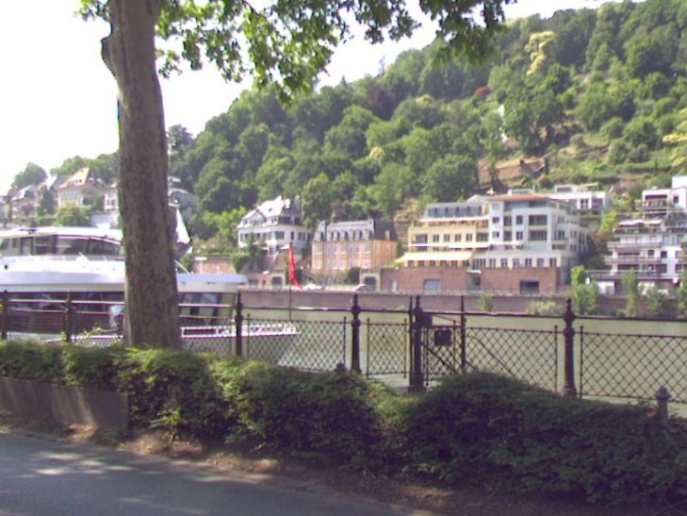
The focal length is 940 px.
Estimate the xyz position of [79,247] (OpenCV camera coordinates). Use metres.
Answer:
(-13.03, -0.49, 46.97)

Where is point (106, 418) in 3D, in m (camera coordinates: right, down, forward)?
(-2.50, 1.64, 9.99)

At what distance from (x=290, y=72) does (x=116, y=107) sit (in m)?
9.44

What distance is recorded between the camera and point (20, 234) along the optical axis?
4003 cm

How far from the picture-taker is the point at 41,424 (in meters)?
10.7

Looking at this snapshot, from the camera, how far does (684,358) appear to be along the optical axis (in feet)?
32.6

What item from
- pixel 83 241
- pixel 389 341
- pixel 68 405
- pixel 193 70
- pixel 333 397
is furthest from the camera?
pixel 83 241

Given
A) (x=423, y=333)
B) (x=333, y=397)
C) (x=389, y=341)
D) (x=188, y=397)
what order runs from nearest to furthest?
(x=333, y=397) → (x=188, y=397) → (x=423, y=333) → (x=389, y=341)

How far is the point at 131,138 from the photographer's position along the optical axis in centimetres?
1236

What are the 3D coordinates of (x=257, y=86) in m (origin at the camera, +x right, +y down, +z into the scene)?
(-1.96, -3.86, 21.80)

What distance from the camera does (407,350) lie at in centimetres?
1373

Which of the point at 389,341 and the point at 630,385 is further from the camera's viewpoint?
the point at 389,341

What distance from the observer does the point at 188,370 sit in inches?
353

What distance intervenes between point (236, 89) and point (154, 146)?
32.8ft

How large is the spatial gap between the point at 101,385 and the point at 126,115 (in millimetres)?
3954

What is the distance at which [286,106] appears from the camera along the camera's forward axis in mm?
21885

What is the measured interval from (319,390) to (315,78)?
15.7 m

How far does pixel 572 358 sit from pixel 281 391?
13.8ft

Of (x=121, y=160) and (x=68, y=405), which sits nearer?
(x=68, y=405)

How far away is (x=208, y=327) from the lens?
15385 mm

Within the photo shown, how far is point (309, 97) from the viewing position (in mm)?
22047

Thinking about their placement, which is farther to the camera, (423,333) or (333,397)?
(423,333)

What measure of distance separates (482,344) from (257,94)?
1175 centimetres
